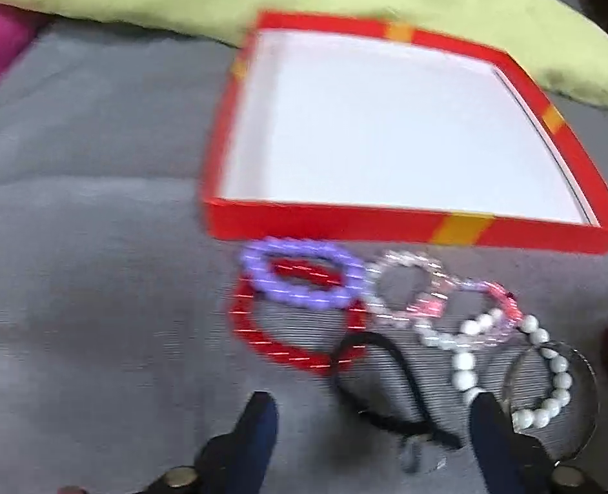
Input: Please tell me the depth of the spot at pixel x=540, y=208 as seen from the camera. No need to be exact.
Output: Roughly 242 mm from the viewpoint.
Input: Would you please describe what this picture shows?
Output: Several beaded bracelets, a black cord-like band and a thin ring-shaped bangle lie on a grey cloth beside an open, shallow red box with a white inside, with dark gripper fingers at the bottom edge.
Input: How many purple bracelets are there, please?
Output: There is one purple bracelet.
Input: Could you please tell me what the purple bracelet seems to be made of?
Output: Shiny beads
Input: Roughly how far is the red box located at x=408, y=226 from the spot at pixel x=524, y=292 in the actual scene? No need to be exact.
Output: My estimate is 78 mm.
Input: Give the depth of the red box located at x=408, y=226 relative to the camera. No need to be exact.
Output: Looks like 209 mm.
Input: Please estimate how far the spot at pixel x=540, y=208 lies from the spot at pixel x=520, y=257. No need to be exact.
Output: I get 54 mm.
